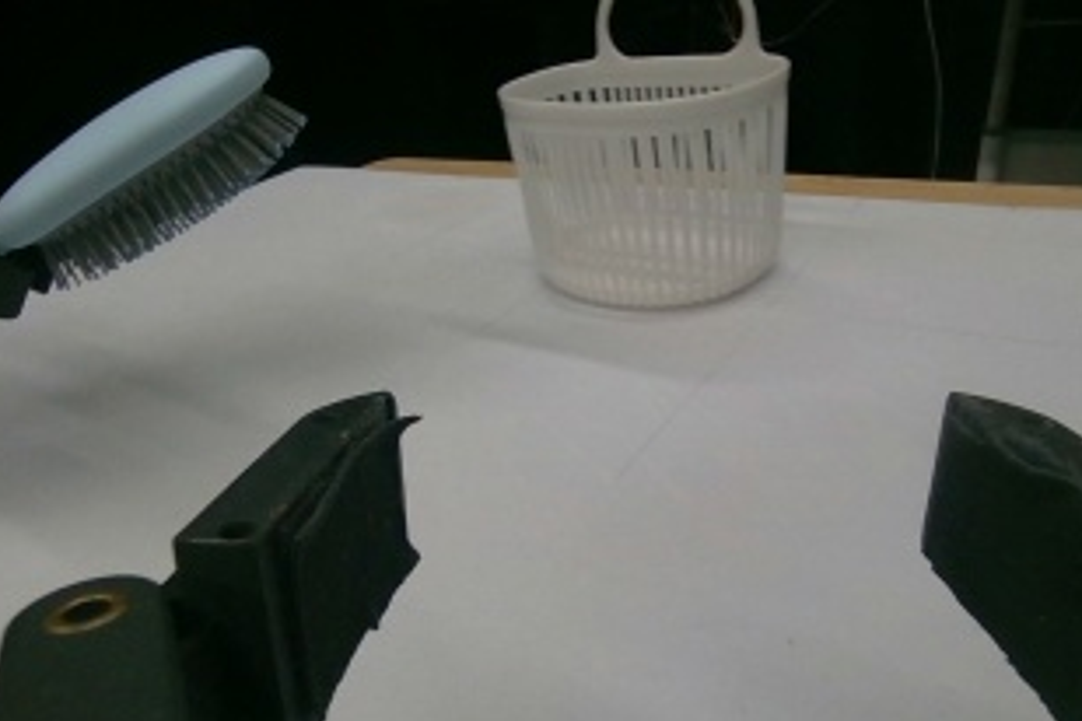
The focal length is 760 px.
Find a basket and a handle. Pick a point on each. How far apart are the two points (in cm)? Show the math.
Basket: at (646, 134), depth: about 30.2 cm
Handle: at (747, 43), depth: about 34.2 cm
Offset across the image: about 7.4 cm
Depth offset = 34.2 - 30.2 = 4.0 cm
Straight-line distance = sqrt(offset across the image^2 + depth offset^2) = sqrt(7.4^2 + 4.0^2) = 8.4 cm
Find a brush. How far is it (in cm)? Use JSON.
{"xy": [190, 138], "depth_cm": 26.7}
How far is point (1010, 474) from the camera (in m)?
0.082
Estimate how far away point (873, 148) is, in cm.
162.2
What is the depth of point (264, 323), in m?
0.404
